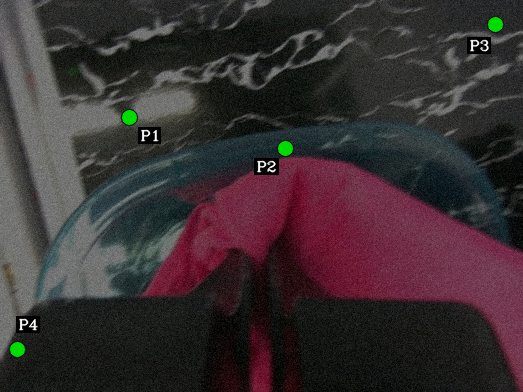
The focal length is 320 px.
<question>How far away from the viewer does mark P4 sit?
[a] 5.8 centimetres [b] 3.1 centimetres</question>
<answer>b</answer>
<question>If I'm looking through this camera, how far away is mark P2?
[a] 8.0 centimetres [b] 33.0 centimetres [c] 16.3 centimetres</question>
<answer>c</answer>
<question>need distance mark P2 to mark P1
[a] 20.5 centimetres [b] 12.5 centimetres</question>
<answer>b</answer>
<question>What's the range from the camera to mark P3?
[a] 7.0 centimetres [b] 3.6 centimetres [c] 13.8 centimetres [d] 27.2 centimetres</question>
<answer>d</answer>
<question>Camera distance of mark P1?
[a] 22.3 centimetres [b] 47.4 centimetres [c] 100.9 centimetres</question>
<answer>a</answer>
